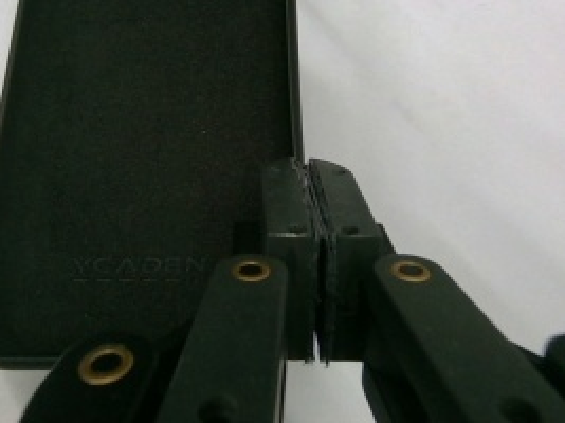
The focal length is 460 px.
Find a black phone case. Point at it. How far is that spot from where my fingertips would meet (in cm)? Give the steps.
Where the fingertips would meet: pixel (298, 196), depth ≈ 11.2 cm
Black phone case: pixel (149, 117), depth ≈ 10.3 cm
Ahead = object depth - fingertip depth = 10.3 - 11.2 = -0.9 cm
Right of the fingertips ≈ -3.4 cm
Down from the fingertips ≈ -1.8 cm
Distance = √(ahead² + right² + down²) = √((-0.9)² + (-3.4)² + (-1.8)²) = 4.0 cm
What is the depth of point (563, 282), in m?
0.160
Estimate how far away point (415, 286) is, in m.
0.066
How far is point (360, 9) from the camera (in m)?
0.215
